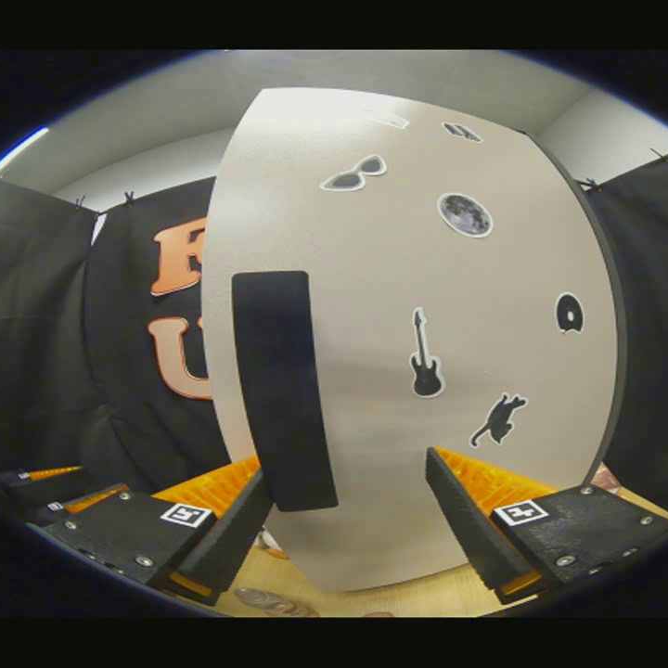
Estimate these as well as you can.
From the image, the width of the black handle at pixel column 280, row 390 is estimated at 3 cm.
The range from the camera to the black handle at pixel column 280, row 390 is 12 cm.
